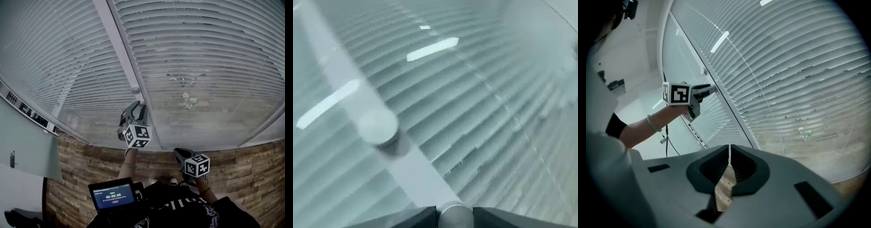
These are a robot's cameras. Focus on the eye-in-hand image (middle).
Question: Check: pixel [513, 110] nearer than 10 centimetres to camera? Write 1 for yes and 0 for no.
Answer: 0

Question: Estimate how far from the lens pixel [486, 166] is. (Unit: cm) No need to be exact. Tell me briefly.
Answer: The depth is 16 centimetres.

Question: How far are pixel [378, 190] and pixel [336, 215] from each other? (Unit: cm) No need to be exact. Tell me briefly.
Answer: About 6 centimetres apart.

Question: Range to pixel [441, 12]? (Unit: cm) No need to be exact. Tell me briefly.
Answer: The depth is 29 centimetres.

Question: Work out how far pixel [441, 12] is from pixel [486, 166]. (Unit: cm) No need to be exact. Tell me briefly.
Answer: roughly 34 centimetres

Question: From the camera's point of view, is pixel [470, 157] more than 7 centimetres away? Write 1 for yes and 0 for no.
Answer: 1

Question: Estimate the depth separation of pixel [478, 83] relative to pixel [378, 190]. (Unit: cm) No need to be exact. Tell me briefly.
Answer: 9 centimetres farther.

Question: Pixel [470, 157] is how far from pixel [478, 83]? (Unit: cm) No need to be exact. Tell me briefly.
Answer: The distance is about 12 centimetres.

